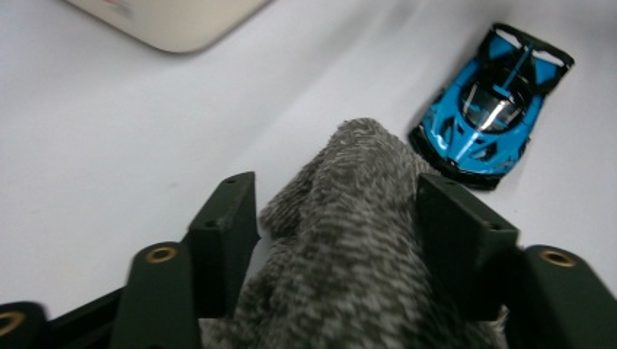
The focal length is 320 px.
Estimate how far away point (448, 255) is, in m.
0.08
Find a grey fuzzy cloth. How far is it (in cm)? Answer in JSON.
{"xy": [341, 293], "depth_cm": 7.4}
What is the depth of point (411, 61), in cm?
27.0
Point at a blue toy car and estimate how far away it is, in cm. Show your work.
Pixel: (470, 135)
Endpoints: (456, 78), (530, 132)
Span in the image = √((530 − 456)² + (132 − 78)²) = 92 px
Real span ≈ 6.2 cm
Depth = focal length × real span ÷ span in the image = 320 × 6.2 ÷ 92 = 21.6 cm
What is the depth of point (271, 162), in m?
0.20
